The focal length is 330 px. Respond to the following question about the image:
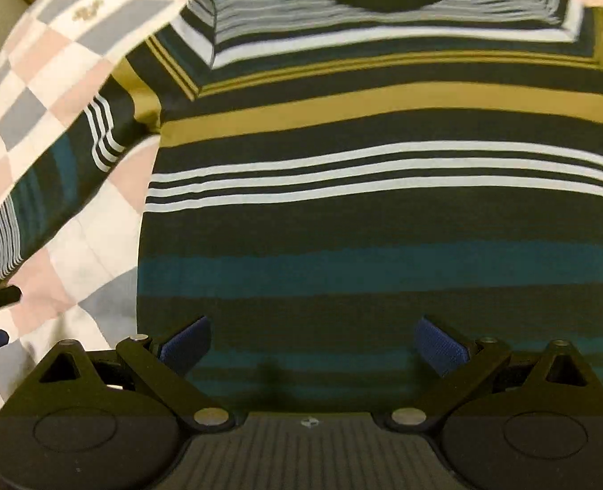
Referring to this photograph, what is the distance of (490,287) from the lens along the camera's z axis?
0.643 ft

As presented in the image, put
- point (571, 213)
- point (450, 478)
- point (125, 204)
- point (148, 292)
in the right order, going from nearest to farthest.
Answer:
point (450, 478) < point (571, 213) < point (148, 292) < point (125, 204)

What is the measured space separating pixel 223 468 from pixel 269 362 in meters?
0.187

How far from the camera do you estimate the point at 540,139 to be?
0.203 meters

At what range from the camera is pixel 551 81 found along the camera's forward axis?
0.208 meters

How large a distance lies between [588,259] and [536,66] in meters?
0.179

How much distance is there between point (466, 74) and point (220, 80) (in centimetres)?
23.4

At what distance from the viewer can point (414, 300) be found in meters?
0.208

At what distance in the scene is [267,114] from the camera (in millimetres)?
273

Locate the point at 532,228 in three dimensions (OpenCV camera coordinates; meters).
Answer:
(0.164, -0.011, 0.195)

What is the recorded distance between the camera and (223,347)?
0.232 meters

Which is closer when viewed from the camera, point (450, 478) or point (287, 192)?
point (450, 478)

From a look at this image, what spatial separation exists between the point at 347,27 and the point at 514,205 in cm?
22.9

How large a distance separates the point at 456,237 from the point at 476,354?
14.7 centimetres

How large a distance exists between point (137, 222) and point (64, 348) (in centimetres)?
23.1

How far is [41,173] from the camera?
13.90 inches

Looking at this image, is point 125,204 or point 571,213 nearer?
point 571,213

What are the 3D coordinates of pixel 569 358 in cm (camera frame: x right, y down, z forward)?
(7.2, 3.1, 6.4)

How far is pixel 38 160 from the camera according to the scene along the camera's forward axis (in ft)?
1.192

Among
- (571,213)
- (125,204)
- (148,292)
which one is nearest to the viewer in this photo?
(571,213)

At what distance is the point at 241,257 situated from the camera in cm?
24.4

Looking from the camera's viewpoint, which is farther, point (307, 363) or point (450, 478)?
point (307, 363)

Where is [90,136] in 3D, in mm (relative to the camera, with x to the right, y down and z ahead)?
(-264, -135, 339)
